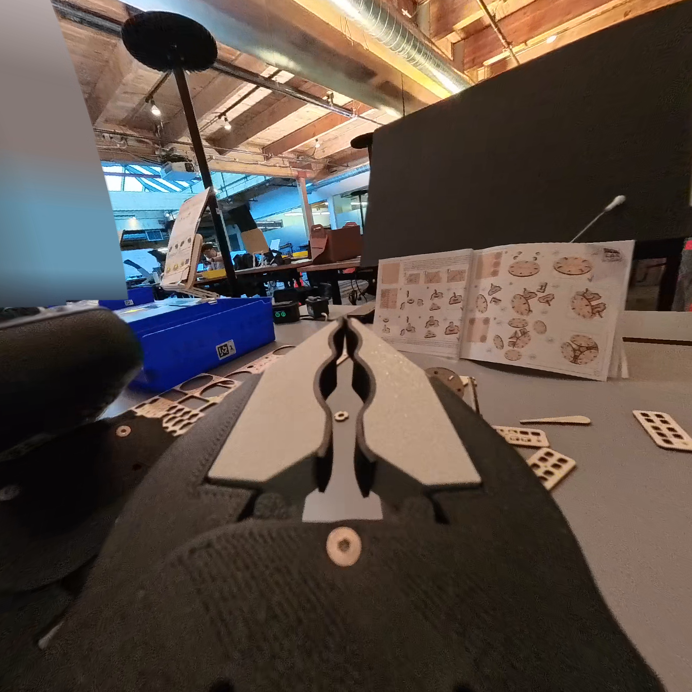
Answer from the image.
camera depth of the open instruction booklet @ (498, 307) = 40.8 centimeters
camera depth of the spot at pixel (487, 106) = 45.9 centimeters
camera depth of the black panel @ (524, 168) = 42.6 centimeters
camera depth of the blue bin @ (202, 337) = 52.7 centimeters
camera depth of the spot at pixel (540, 243) = 38.7 centimeters
camera depth of the wooden stick @ (558, 420) = 28.0 centimeters
